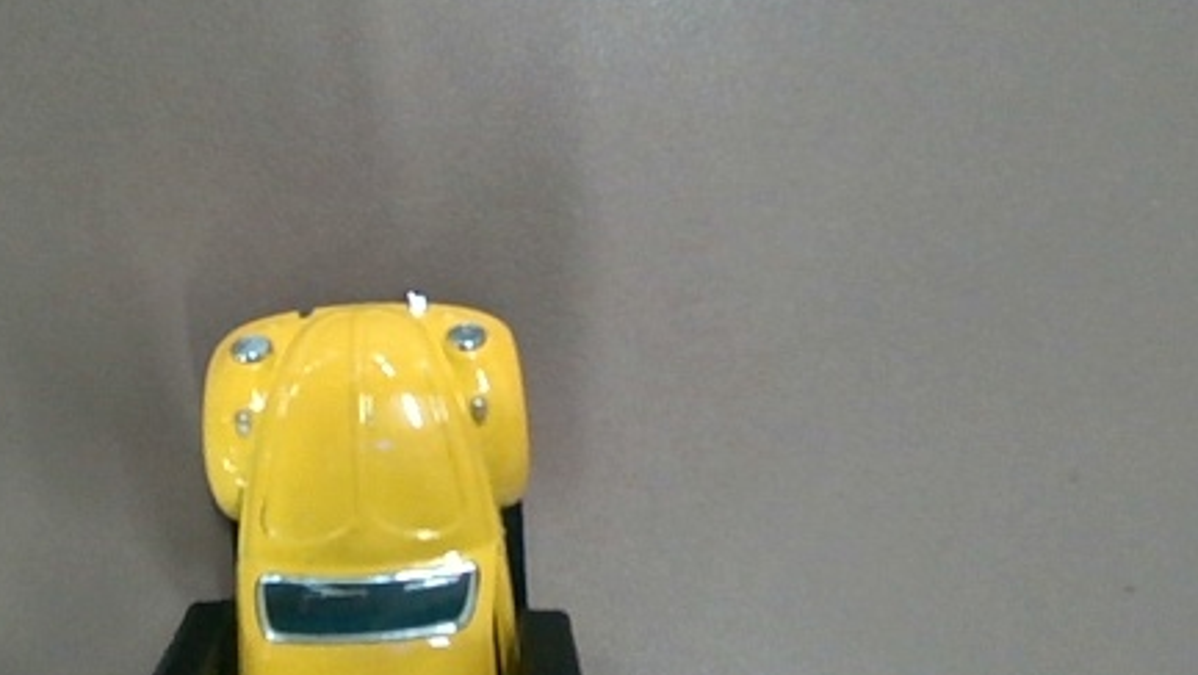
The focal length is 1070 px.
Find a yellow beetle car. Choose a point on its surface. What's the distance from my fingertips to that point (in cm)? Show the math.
Where the fingertips would meet: pixel (384, 667), depth ≈ 16.4 cm
Yellow beetle car: pixel (369, 634), depth ≈ 13.9 cm
Forward = object depth - fingertip depth = 13.9 - 16.4 = -2.5 cm
Right of the fingertips ≈ 0.0 cm
Down from the fingertips ≈ -1.3 cm
Straight-line distance = √(forward² + right² + down²) = √((-2.5)² + 0.0² + (-1.3)²) = 2.8 cm
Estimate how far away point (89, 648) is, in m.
0.17
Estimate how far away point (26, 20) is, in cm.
16.3
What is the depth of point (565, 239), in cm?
17.0
